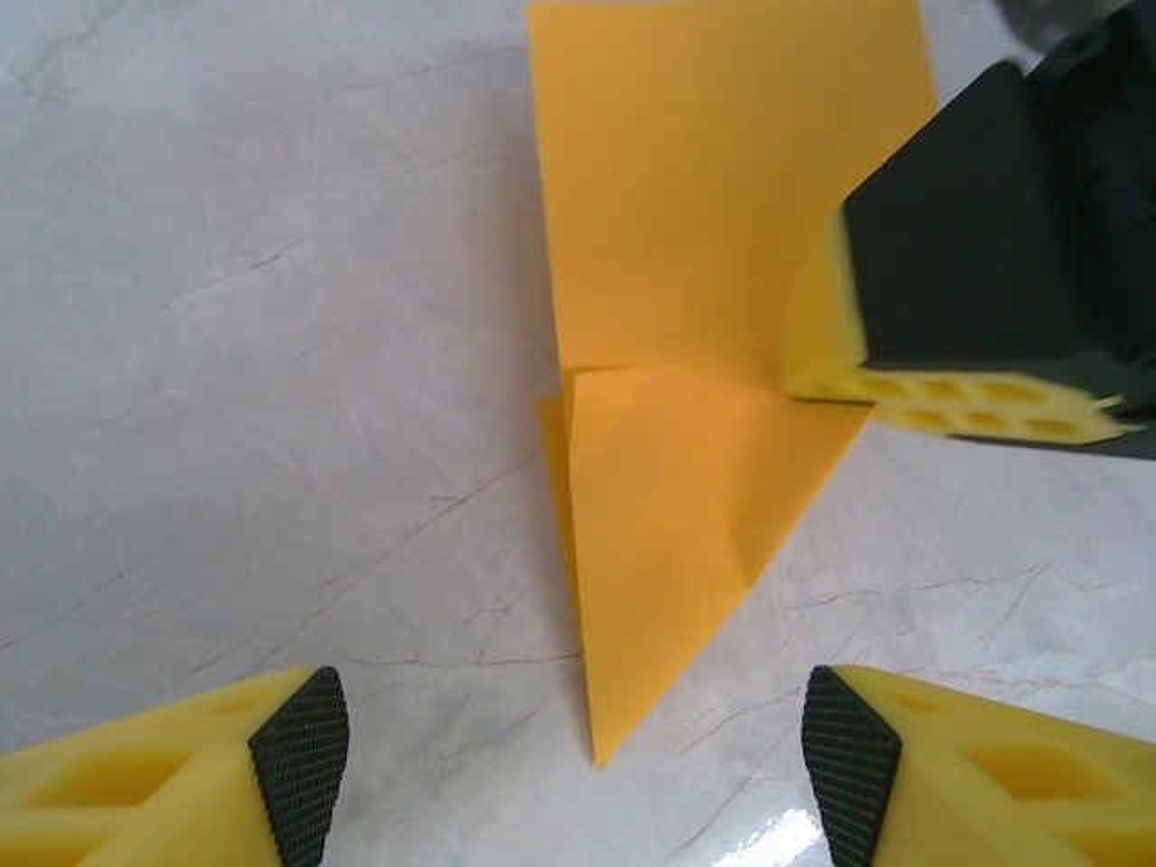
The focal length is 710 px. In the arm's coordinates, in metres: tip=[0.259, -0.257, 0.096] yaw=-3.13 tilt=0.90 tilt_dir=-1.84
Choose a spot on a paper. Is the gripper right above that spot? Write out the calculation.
Paper: pixel (708, 130)
Going straight down, the gripper lands at: (457, 717)
Offset right in the image: about 0.046 m
Offset up in the image: about 0.135 m
Image right, in the arm's axes = (cos(yaw), sin(yaw)) = (cos(-3.13), sin(-3.13)) = (-1.000, -0.012)
Image up, in the arm's axes = (-sin(yaw), cos(yaw)) = (0.012, -1.000)
Move = offset right * image right + offset up * image up = 0.046 * (-1.000, -0.012) + 0.135 * (0.012, -1.000) = (-0.044, -0.136) m
Goal = tip + move = (0.259, -0.257) + (-0.044, -0.136) = (0.215, -0.393) m
Length of the move = sqrt((-0.044)^2 + (-0.136)^2) = 0.143 m
Lined up (within 0.02 m)? 0.143 >= 0.02, so no
